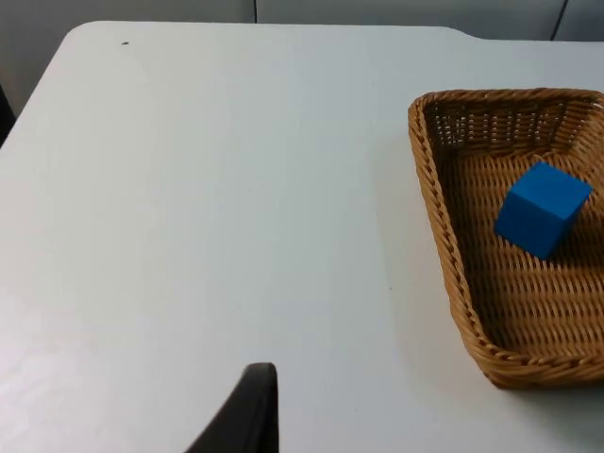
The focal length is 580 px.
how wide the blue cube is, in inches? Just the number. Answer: 2.2
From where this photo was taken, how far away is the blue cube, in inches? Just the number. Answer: 18.1
